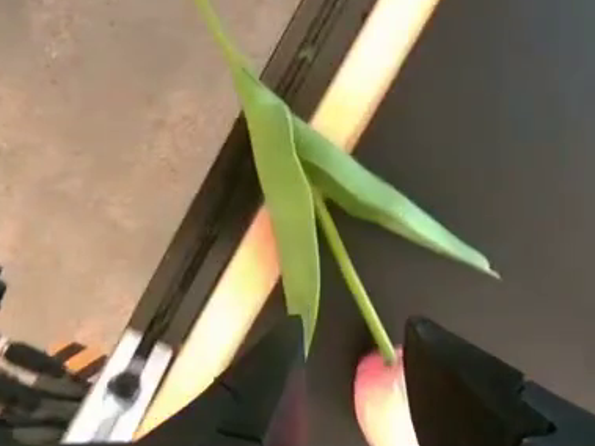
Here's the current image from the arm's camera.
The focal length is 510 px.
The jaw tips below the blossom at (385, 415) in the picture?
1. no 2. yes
1
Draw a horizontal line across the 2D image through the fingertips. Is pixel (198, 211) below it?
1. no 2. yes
1
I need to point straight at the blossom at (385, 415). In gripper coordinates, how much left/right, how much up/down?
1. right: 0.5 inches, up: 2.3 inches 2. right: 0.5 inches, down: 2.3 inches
2
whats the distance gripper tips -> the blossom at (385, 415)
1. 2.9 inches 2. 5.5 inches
1
